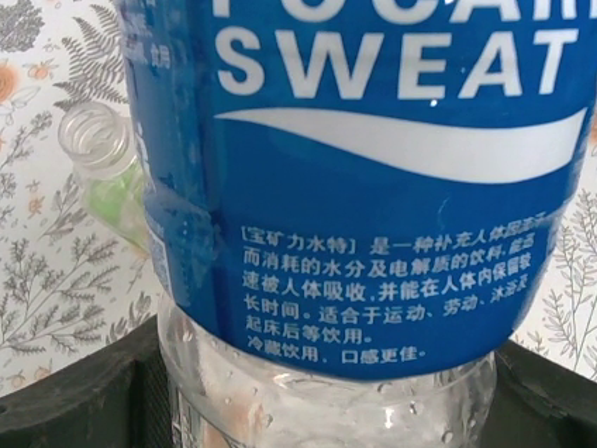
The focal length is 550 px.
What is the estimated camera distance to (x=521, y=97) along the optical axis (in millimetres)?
57

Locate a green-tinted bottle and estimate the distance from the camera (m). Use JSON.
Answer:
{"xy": [117, 189], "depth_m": 0.277}

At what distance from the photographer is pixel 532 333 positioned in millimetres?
347

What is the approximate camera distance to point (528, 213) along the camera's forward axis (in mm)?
63

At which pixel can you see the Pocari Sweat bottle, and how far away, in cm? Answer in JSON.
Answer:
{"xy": [363, 155], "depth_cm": 5.6}

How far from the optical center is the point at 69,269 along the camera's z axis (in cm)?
40.4

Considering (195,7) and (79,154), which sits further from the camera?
(79,154)

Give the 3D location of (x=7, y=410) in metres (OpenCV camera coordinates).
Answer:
(-0.040, 0.025, 0.075)

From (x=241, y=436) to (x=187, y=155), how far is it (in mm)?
49

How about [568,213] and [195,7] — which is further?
[568,213]

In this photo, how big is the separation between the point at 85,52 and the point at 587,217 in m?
0.413

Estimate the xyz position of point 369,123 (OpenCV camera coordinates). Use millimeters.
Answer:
(7, -10, 55)

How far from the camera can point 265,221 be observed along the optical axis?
0.198 feet

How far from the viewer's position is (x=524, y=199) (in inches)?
2.44

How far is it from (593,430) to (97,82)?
18.31 inches

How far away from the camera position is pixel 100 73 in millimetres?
461

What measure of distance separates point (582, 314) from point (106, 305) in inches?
12.66

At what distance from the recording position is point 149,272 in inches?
15.57

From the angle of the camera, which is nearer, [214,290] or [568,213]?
[214,290]
